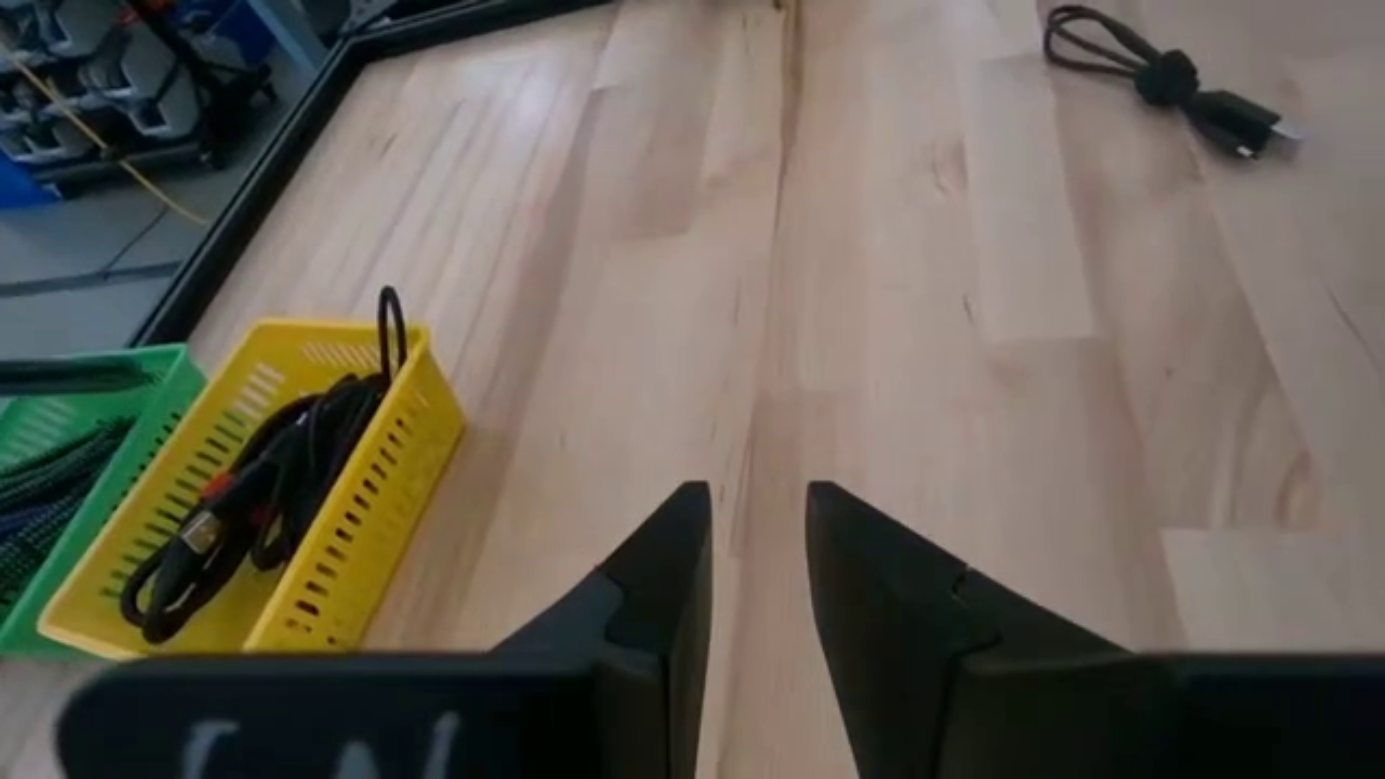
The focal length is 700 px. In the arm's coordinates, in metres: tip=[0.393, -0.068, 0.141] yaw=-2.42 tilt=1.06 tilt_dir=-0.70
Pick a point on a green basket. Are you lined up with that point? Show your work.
Green basket: pixel (40, 420)
Going straight down, the gripper lands at: (852, 742)
Error right in the picture ≈ -0.398 m
Error up in the picture ≈ 0.169 m
Picture right, in the arm's axes = (cos(yaw), sin(yaw)) = (cos(-2.42), sin(-2.42)) = (-0.751, -0.661)
Picture up, in the arm's axes = (-sin(yaw), cos(yaw)) = (0.661, -0.751)
Move = error right * picture right + error up * picture up = -0.398 * (-0.751, -0.661) + 0.169 * (0.661, -0.751) = (0.411, 0.136) m
Target = tip + move = (0.393, -0.068) + (0.411, 0.136) = (0.804, 0.068) m
Length of the move = sqrt(0.411^2 + 0.136^2) = 0.433 m
Lined up (within 0.02 m)? 0.433 >= 0.02, so no
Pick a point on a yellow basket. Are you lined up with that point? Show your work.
Yellow basket: pixel (306, 609)
Going straight down, the gripper lands at: (852, 742)
Error right in the picture ≈ -0.189 m
Error up in the picture ≈ 0.047 m
Picture right, in the arm's axes = (cos(yaw), sin(yaw)) = (cos(-2.42), sin(-2.42)) = (-0.751, -0.661)
Picture up, in the arm's axes = (-sin(yaw), cos(yaw)) = (0.661, -0.751)
Move = error right * picture right + error up * picture up = -0.189 * (-0.751, -0.661) + 0.047 * (0.661, -0.751) = (0.173, 0.090) m
Target = tip + move = (0.393, -0.068) + (0.173, 0.090) = (0.566, 0.022) m
Length of the move = sqrt(0.173^2 + 0.090^2) = 0.195 m
Lined up (within 0.02 m)? 0.195 >= 0.02, so no
